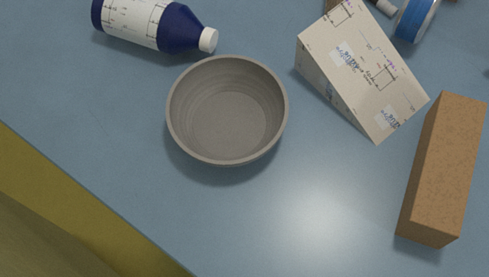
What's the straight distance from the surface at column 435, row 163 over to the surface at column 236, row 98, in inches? 9.6
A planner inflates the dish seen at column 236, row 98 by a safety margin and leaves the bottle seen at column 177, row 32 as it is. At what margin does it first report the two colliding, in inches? 0.8
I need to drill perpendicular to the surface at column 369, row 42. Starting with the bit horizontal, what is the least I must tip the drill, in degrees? 64
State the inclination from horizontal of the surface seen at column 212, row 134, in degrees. 0
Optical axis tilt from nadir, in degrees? 24
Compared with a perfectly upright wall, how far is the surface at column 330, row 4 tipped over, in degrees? 0
